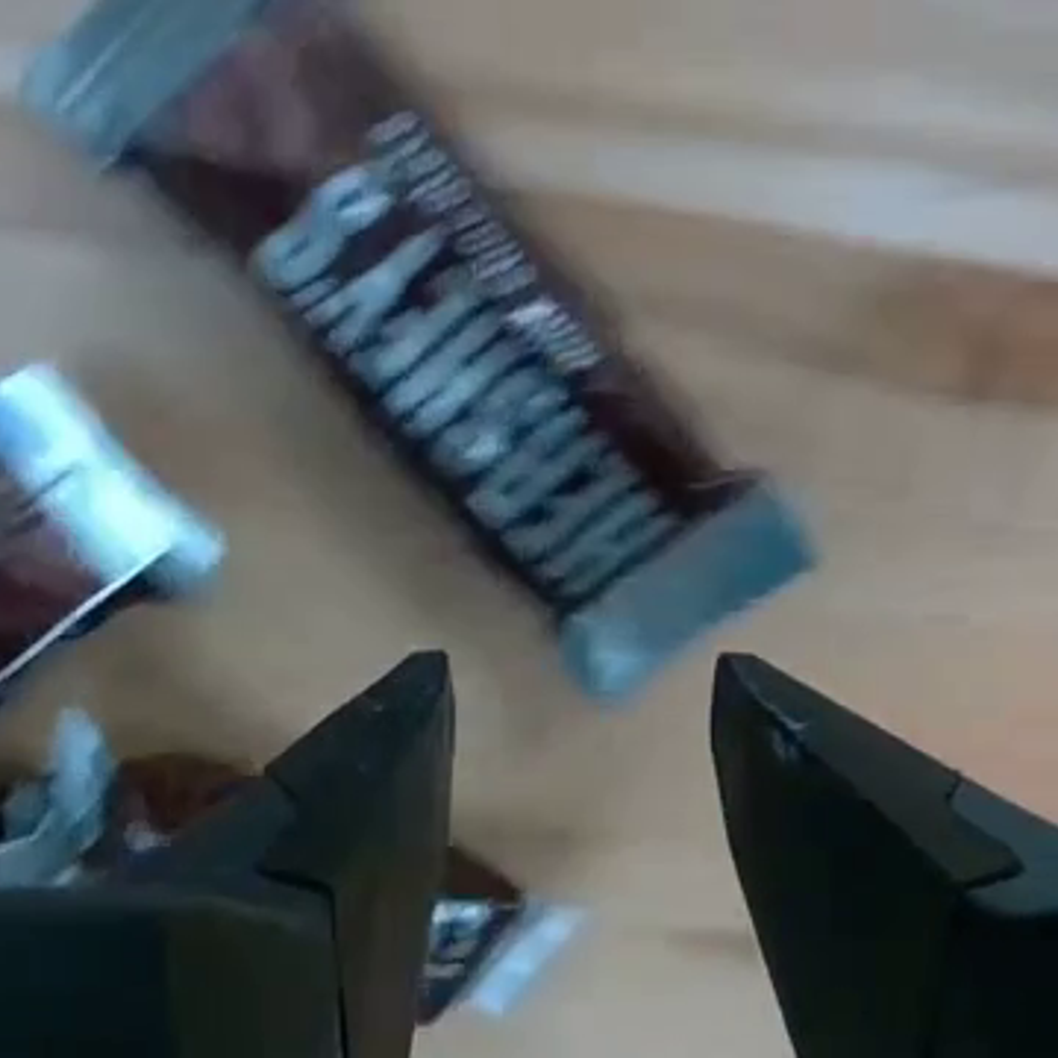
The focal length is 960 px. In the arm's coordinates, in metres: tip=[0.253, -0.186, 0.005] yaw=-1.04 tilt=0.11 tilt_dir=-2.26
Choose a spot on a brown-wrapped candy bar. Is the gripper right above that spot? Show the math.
Brown-wrapped candy bar: at (236, 98)
Where the gripper would land: (577, 620)
Error right in the picture ≈ -0.036 m
Error up in the picture ≈ 0.064 m
Picture right, in the arm's axes = (cos(yaw), sin(yaw)) = (cos(-1.04), sin(-1.04)) = (0.506, -0.862)
Picture up, in the arm's axes = (-sin(yaw), cos(yaw)) = (0.862, 0.506)
Move = error right × picture right + error up × picture up = -0.036 × (0.506, -0.862) + 0.064 × (0.862, 0.506) = (0.037, 0.063) m
New position = tip + move = (0.253, -0.186) + (0.037, 0.063) = (0.290, -0.123) m
Length of the move = √(0.037² + 0.063²) = 0.073 m
Lined up (within 0.02 m)? 0.073 ≥ 0.02, so no
